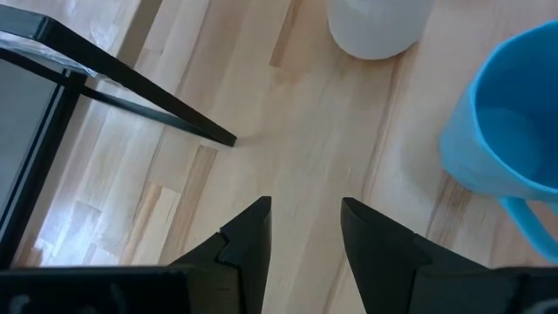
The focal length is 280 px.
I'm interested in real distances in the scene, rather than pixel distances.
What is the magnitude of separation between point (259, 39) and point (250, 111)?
84 mm

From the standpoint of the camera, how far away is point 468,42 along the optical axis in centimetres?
26.2

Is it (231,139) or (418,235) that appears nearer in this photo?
(418,235)

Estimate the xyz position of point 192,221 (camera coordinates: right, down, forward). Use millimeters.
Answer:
(-93, 65, 294)

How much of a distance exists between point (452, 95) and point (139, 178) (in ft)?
1.09

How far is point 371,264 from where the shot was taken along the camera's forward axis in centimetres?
7.8

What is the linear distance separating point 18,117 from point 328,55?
38.5 cm

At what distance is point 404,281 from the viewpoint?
62 millimetres

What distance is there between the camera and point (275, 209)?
0.907 feet

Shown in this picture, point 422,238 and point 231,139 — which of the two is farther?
point 231,139

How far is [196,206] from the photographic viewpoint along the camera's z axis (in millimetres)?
296

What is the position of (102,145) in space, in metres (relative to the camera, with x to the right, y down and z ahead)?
(-0.216, -0.018, 0.337)

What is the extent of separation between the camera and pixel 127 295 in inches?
1.41

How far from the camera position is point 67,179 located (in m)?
0.34

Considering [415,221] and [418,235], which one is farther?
[415,221]

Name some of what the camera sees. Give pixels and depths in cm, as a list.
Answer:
- light blue mug (514, 131): 22.1 cm
- white mug (379, 27): 21.1 cm

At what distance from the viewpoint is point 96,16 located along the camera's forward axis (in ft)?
0.49

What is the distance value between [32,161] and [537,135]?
500 millimetres
